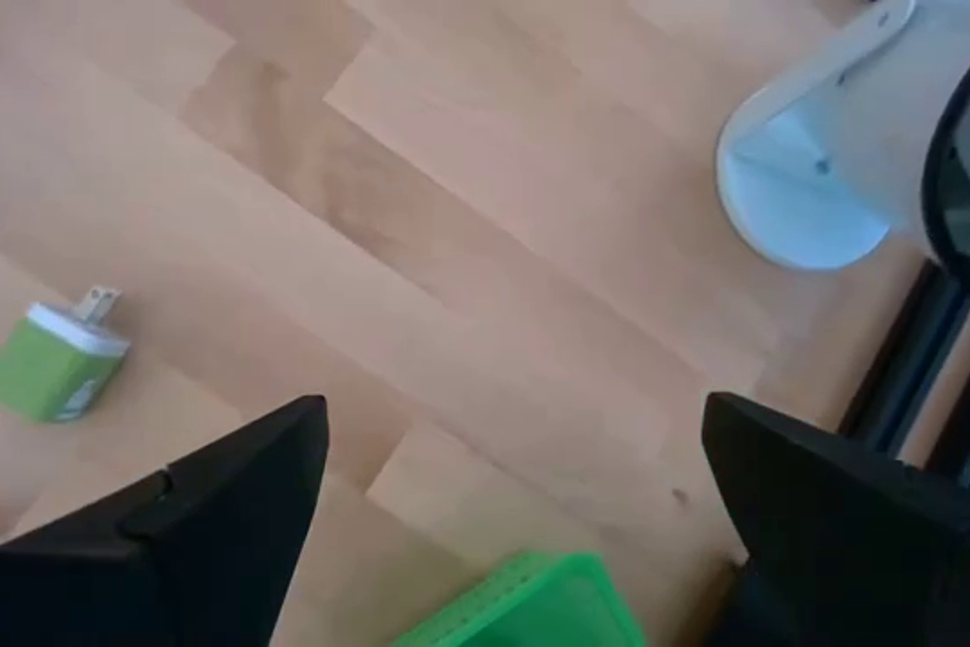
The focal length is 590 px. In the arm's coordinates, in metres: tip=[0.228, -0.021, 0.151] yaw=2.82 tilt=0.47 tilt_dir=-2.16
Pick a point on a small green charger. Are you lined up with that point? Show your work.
Small green charger: pixel (54, 365)
Where the gripper would land: (443, 394)
Error right in the picture ≈ -0.154 m
Error up in the picture ≈ 0.012 m
Picture right, in the arm's axes = (cos(yaw), sin(yaw)) = (cos(2.82), sin(2.82)) = (-0.949, 0.316)
Picture up, in the arm's axes = (-sin(yaw), cos(yaw)) = (-0.316, -0.949)
Move = error right × picture right + error up × picture up = -0.154 × (-0.949, 0.316) + 0.012 × (-0.316, -0.949) = (0.142, -0.060) m
Target = tip + move = (0.228, -0.021) + (0.142, -0.060) = (0.370, -0.081) m
Distance to move = √(0.142² + (-0.060)²) = 0.154 m
Lined up (within 0.02 m)? 0.154 ≥ 0.02, so no
